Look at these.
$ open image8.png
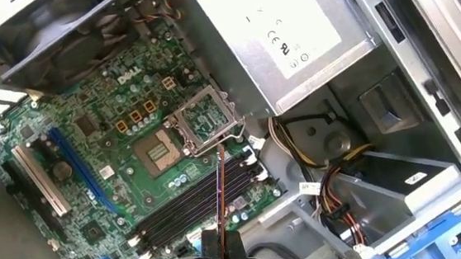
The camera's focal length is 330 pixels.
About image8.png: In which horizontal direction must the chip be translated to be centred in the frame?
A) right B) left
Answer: A) right
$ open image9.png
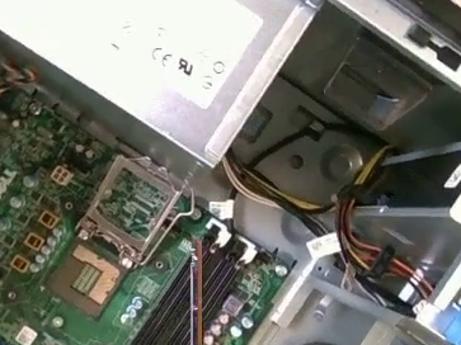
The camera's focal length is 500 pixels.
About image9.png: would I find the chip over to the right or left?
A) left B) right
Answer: A) left
